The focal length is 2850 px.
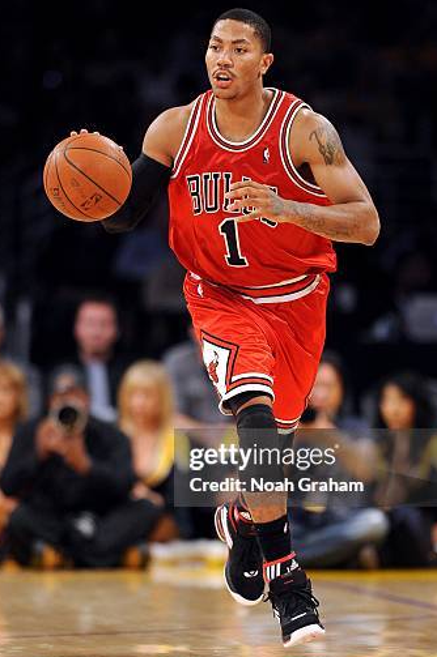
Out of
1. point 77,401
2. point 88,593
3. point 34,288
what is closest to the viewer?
point 88,593

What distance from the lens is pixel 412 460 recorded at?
1804 cm

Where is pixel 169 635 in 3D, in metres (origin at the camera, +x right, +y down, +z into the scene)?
(-0.19, 1.18, 10.95)

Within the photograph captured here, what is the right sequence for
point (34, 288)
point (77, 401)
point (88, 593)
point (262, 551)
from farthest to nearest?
point (34, 288), point (77, 401), point (88, 593), point (262, 551)

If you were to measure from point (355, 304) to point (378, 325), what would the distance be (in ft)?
4.57

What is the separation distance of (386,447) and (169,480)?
61.7 inches

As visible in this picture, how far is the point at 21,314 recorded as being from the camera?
21338 mm

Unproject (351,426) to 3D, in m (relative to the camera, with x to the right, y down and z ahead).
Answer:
(0.86, 0.64, 18.49)

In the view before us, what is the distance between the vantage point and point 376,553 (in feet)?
59.1

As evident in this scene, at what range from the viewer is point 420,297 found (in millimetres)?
22882

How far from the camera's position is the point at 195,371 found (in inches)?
757

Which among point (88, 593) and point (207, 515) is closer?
point (88, 593)

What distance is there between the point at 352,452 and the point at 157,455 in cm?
146

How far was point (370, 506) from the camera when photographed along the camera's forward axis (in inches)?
693

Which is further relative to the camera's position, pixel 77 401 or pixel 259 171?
pixel 77 401

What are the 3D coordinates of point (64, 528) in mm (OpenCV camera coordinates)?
(-929, 1210, 17207)

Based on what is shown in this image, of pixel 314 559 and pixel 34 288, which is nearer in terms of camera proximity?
pixel 314 559

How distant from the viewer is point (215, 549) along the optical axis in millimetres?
18326

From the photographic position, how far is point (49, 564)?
1730 cm

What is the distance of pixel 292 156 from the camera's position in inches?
416

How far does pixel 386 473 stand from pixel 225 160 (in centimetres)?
747

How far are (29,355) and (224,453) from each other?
5.52 meters

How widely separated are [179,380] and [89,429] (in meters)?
1.90
